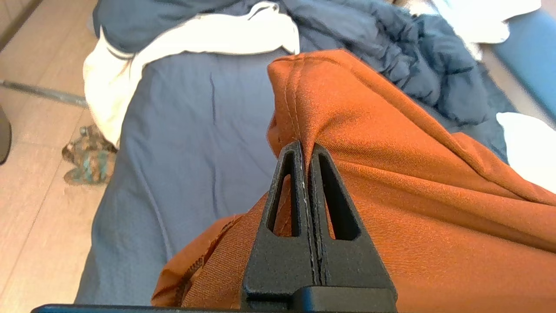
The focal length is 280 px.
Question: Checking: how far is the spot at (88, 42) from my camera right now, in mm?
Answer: Around 1670 mm.

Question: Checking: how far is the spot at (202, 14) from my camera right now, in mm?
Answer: Around 794 mm.

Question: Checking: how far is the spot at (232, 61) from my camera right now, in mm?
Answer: Around 823 mm.

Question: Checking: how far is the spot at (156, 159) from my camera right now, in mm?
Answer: Around 567 mm.

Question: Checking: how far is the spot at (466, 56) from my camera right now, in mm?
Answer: Around 1049 mm.

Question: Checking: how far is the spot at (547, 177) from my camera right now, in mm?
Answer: Around 1107 mm.

